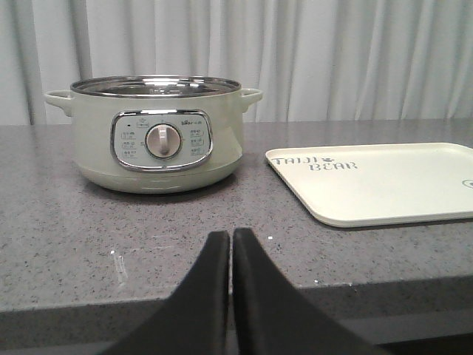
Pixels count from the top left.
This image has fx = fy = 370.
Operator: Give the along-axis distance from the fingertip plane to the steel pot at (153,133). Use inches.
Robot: 11.9 inches.
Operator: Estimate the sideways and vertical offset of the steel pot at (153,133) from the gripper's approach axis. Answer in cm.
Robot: 8.1 centimetres left, 5.2 centimetres down.
